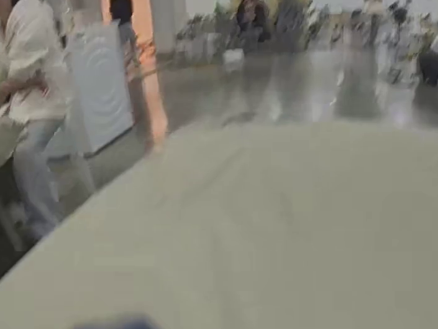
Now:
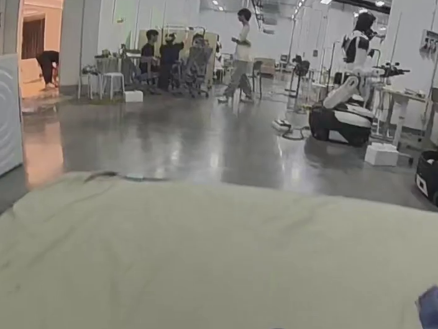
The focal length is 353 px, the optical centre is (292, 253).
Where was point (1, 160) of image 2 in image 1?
[111, 125]
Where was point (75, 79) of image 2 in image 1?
[171, 46]
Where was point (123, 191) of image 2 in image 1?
[265, 132]
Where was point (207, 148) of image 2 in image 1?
[318, 98]
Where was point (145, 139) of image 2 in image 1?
[251, 95]
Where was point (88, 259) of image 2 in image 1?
[249, 191]
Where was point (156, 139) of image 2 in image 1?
[262, 95]
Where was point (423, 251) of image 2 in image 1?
out of view
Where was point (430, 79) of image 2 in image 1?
out of view
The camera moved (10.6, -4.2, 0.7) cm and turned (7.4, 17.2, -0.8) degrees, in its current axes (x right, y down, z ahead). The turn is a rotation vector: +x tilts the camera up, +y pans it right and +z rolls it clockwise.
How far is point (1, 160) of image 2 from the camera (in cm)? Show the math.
Same point in image 1: (111, 125)
Lens distortion: too large to triangulate
Estimated depth: about 184.4 cm
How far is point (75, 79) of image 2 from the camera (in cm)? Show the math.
Same point in image 1: (171, 46)
Lens distortion: too large to triangulate
Estimated depth: about 542.3 cm
